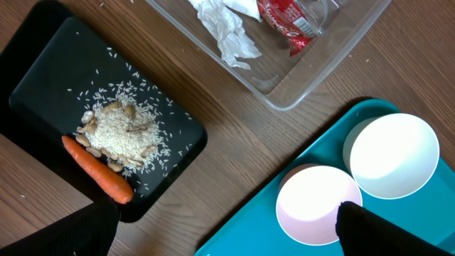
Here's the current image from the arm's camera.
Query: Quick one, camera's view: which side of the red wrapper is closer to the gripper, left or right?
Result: Left
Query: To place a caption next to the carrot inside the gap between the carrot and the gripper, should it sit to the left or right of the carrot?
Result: Right
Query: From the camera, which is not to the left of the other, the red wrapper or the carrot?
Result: The red wrapper
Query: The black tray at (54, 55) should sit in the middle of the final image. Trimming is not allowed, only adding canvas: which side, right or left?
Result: Left
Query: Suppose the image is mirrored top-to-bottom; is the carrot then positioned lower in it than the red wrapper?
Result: No
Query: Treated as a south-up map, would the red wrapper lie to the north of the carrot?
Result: No
